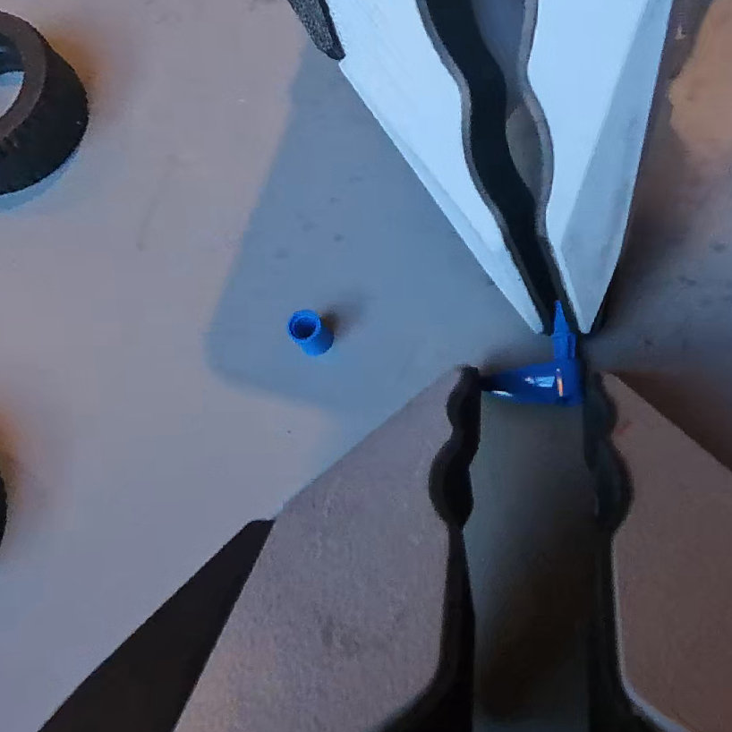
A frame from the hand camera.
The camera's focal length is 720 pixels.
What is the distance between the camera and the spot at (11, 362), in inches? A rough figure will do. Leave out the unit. 7
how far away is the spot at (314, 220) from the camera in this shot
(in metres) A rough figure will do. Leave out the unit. 0.18
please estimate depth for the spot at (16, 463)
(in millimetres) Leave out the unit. 180
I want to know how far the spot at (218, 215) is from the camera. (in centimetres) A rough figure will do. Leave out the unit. 19
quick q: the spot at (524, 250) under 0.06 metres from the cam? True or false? false
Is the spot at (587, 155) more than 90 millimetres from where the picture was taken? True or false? true
